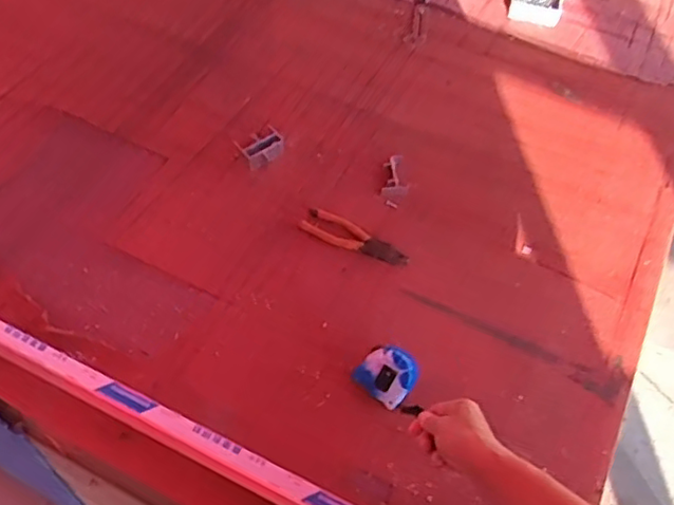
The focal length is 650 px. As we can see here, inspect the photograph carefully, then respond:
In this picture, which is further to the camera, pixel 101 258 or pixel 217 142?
pixel 217 142

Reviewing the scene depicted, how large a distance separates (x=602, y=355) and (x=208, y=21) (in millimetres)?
937

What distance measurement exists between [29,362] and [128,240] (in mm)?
234

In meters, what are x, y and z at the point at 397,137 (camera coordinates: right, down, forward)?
(0.102, -0.193, 1.105)

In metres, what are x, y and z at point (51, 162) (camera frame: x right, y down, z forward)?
(-0.456, -0.144, 1.045)

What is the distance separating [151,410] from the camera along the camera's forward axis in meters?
0.76

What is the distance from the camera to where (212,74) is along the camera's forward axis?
120.1cm

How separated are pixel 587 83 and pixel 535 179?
235 mm

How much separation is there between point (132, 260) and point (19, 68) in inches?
18.13

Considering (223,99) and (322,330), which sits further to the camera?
(223,99)

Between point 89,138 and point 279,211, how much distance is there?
1.144 ft

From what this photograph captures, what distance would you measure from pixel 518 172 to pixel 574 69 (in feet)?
0.83

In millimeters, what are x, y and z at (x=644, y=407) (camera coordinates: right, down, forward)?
(724, 364, 1540)

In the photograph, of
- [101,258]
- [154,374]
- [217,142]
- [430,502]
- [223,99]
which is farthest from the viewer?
[223,99]

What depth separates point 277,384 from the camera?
33.85 inches

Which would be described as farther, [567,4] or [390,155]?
[567,4]

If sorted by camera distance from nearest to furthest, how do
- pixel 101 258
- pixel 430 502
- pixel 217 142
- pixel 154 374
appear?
pixel 430 502 → pixel 154 374 → pixel 101 258 → pixel 217 142

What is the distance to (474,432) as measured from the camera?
62.8 centimetres

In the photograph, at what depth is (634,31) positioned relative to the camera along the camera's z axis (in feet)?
3.76

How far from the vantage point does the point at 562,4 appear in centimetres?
120.1

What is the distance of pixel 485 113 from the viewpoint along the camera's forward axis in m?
1.14

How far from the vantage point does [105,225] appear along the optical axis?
993 millimetres

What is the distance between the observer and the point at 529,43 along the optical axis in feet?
3.97
